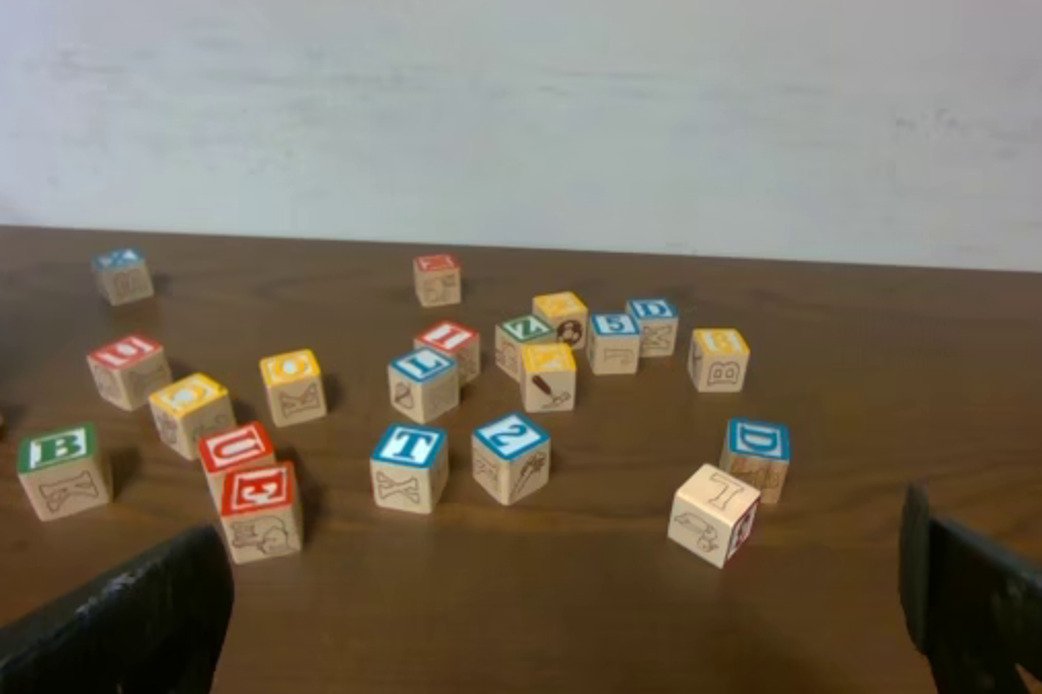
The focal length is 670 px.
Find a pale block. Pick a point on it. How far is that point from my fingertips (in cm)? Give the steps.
Where the fingertips would meet: at (559, 589), depth ≈ 9.5 cm
Pale block: at (716, 502), depth ≈ 30.6 cm
Ahead = object depth - fingertip depth = 30.6 - 9.5 = 21.1 cm
Right of the fingertips ≈ 7.1 cm
Down from the fingertips ≈ 3.7 cm
Total distance = √(ahead² + right² + down²) = √(21.1² + 7.1² + 3.7²) = 22.6 cm
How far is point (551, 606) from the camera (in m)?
0.289
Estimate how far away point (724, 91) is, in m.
0.558
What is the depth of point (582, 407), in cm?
41.4
